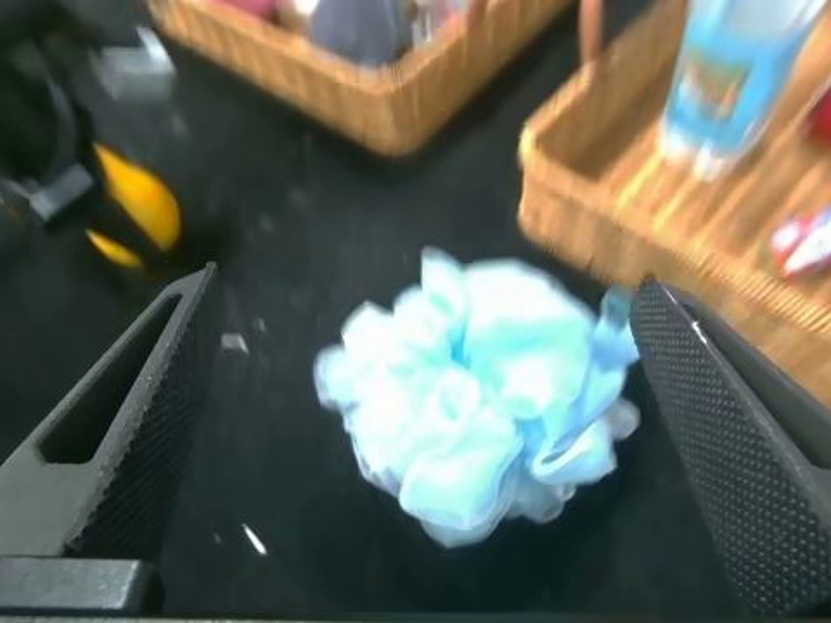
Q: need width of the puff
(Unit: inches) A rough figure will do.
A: 5
